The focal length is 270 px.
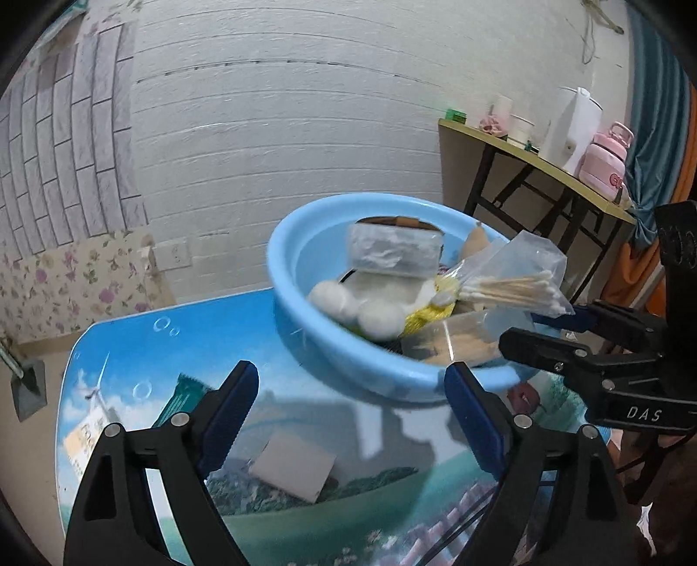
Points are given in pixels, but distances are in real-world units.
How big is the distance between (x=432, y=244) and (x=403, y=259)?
0.71 inches

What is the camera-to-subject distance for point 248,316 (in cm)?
26.0

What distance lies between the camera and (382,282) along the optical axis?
165 millimetres

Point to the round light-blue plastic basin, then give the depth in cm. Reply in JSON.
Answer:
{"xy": [287, 300], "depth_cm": 14.8}

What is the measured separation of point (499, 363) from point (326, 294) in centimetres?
11.5

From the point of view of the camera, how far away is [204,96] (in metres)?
0.433

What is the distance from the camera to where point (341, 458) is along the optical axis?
16.6 cm

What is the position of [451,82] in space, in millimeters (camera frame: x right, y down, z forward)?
(327, -666, 613)

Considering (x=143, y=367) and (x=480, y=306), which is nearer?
(x=480, y=306)

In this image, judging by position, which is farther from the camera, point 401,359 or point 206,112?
point 206,112

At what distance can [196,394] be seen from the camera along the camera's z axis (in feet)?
0.576

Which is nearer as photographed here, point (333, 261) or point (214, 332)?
point (214, 332)

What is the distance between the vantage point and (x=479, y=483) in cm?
15.0

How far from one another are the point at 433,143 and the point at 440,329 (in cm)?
82.5

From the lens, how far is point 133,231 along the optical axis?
56.3 cm

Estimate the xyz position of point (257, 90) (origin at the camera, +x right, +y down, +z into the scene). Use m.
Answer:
(-0.222, -0.482, 0.480)

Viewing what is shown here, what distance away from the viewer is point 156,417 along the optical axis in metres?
0.159

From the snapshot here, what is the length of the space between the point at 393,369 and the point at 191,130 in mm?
687
